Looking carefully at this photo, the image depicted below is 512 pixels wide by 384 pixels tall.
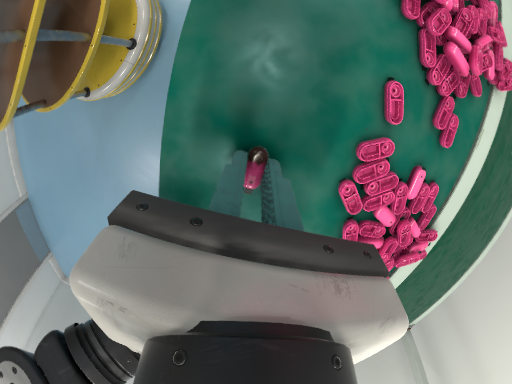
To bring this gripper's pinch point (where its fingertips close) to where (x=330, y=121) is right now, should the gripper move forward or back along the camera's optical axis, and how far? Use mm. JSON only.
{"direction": "back", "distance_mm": 20}

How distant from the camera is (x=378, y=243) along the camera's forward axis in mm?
215

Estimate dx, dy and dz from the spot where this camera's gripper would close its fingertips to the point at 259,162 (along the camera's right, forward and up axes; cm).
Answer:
(0.4, -1.2, 0.2)

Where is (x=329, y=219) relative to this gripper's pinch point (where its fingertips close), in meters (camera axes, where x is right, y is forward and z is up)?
(0.083, 0.033, -0.053)

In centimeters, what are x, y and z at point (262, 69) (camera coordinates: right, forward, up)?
(0.5, 14.4, 9.8)

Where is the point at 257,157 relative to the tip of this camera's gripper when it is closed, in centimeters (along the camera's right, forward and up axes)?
(0.2, -1.4, 0.6)

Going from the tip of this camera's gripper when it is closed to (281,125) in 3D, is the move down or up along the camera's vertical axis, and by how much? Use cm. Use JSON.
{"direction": "up", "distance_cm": 3.4}

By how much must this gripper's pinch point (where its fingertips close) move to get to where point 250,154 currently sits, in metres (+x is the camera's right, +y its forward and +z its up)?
(-0.003, -0.014, 0.009)

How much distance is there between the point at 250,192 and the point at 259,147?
4.3 cm

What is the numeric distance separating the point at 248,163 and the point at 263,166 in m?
0.01

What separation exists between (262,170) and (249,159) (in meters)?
0.01

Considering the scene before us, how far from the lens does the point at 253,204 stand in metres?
0.21

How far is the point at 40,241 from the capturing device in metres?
1.33

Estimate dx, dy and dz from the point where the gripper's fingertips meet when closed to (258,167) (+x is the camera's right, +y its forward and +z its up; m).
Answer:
(0.003, -0.010, -0.002)

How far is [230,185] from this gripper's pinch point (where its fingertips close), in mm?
71

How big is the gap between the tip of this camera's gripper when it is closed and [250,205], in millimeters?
44

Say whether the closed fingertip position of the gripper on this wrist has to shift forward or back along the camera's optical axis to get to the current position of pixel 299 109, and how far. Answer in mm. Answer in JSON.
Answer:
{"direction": "back", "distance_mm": 24}

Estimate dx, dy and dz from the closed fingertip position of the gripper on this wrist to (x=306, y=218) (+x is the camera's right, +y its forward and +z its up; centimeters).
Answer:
(5.6, 3.2, -5.1)

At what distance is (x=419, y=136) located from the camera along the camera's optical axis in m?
0.16

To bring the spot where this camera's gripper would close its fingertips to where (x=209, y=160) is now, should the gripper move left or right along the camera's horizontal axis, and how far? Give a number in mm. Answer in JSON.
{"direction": "left", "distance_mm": 42}
